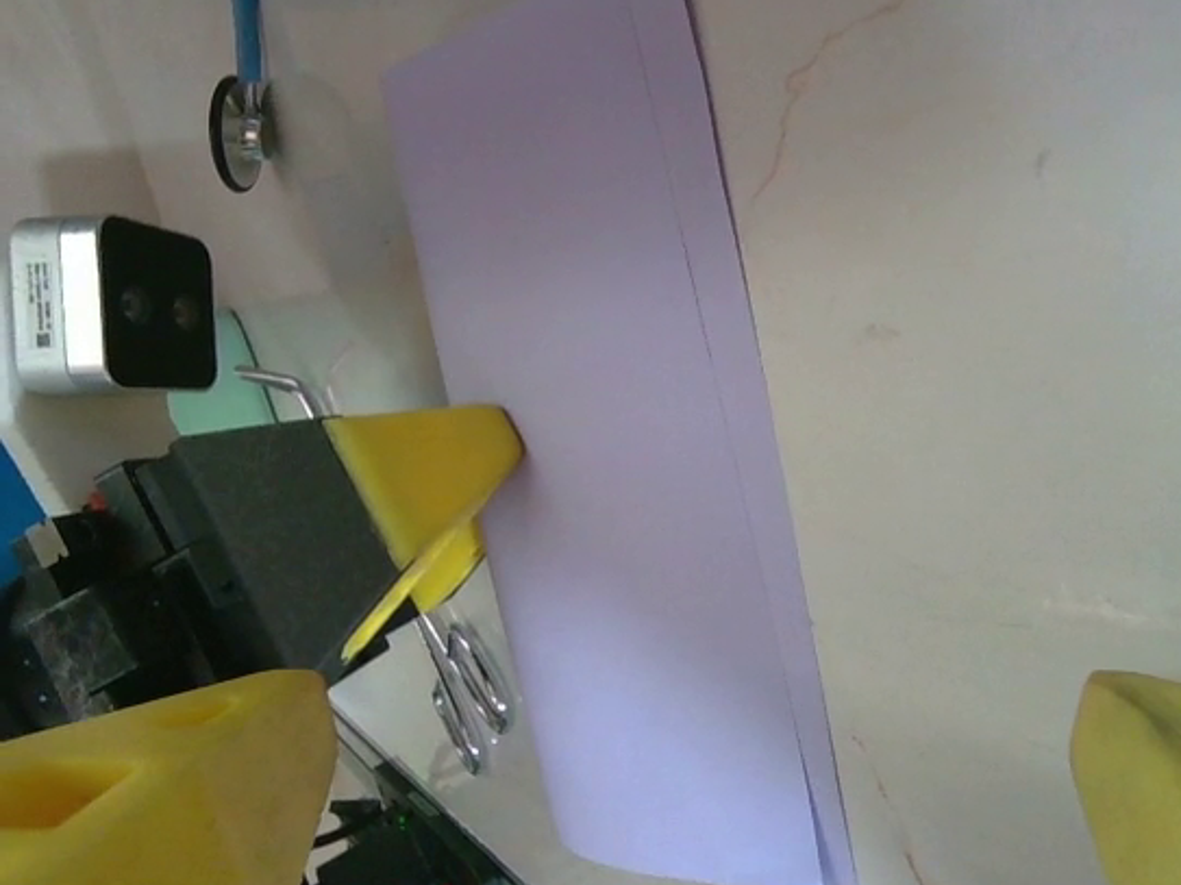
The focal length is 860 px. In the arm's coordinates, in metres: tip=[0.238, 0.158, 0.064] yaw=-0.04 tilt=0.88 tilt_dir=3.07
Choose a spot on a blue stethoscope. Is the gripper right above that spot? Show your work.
Blue stethoscope: at (240, 125)
Where the gripper would land: (988, 539)
Error right in the picture ≈ -0.335 m
Error up in the picture ≈ 0.027 m
Picture right, in the arm's axes = (cos(yaw), sin(yaw)) = (cos(-0.04), sin(-0.04)) = (0.999, -0.040)
Picture up, in the arm's axes = (-sin(yaw), cos(yaw)) = (0.040, 0.999)
Move = error right × picture right + error up × picture up = -0.335 × (0.999, -0.040) + 0.027 × (0.040, 0.999) = (-0.334, 0.040) m
Goal = tip + move = (0.238, 0.158) + (-0.334, 0.040) = (-0.096, 0.198) m
Length of the move = √((-0.334)² + 0.040²) = 0.336 m
Lined up (within 0.02 m)? 0.336 ≥ 0.02, so no
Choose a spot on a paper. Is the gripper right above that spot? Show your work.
Paper: at (553, 135)
Where the gripper would land: (988, 539)
Error right in the picture ≈ -0.114 m
Error up in the picture ≈ 0.044 m
Picture right, in the arm's axes = (cos(yaw), sin(yaw)) = (cos(-0.04), sin(-0.04)) = (0.999, -0.040)
Picture up, in the arm's axes = (-sin(yaw), cos(yaw)) = (0.040, 0.999)
Move = error right × picture right + error up × picture up = -0.114 × (0.999, -0.040) + 0.044 × (0.040, 0.999) = (-0.112, 0.049) m
Goal = tip + move = (0.238, 0.158) + (-0.112, 0.049) = (0.126, 0.207) m
Length of the move = √((-0.112)² + 0.049²) = 0.122 m
Lined up (within 0.02 m)? 0.122 ≥ 0.02, so no
